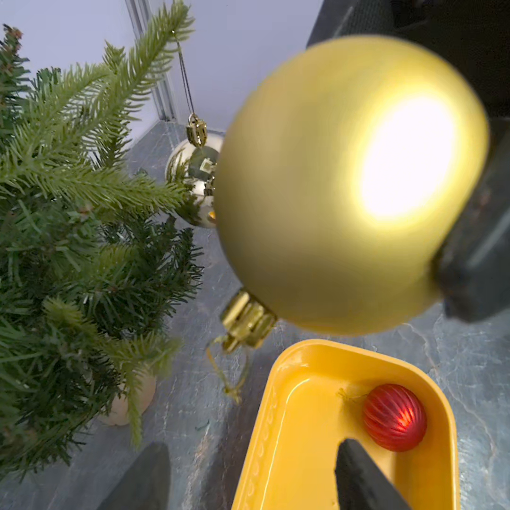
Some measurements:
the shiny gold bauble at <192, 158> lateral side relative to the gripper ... left
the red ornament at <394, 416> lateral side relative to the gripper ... right
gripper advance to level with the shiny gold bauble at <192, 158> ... 0.149 meters
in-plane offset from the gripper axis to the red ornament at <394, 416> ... right 0.139 meters, then down 0.153 meters
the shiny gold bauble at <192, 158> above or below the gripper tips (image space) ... above
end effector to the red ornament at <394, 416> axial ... 0.149 meters
